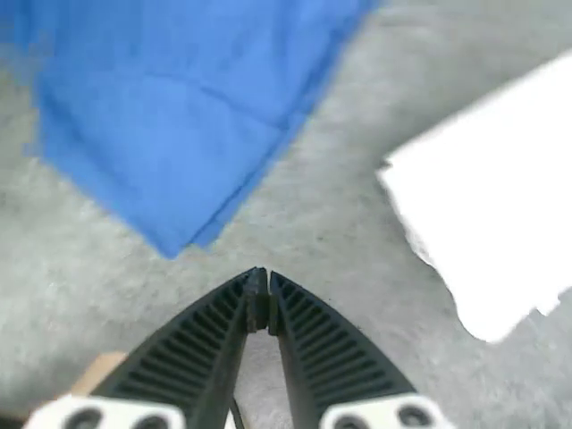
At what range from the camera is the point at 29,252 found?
0.241m

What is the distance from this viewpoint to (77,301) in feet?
0.821

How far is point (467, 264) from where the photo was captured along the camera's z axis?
245mm

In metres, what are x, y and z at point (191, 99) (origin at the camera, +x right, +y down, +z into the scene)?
(-0.060, -0.067, 0.235)

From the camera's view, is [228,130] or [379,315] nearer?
[228,130]

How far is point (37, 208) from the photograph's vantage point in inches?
9.34

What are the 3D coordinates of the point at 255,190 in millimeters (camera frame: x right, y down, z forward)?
(-25, -15, 249)

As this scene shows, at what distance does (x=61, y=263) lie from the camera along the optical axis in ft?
0.803

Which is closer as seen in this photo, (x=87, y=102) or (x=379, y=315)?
(x=87, y=102)

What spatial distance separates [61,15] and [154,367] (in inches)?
8.54

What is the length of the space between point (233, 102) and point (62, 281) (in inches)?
5.95

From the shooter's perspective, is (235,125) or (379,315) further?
(379,315)

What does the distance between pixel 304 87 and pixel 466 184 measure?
0.113 metres

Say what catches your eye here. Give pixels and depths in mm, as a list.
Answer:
- folded white shirt (483,206): 243 mm
- blue shirt (180,117): 236 mm

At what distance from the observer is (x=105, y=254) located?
247 millimetres

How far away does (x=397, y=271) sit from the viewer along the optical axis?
0.271 meters

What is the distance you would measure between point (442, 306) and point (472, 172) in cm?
9.7

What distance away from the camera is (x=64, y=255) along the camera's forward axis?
244mm
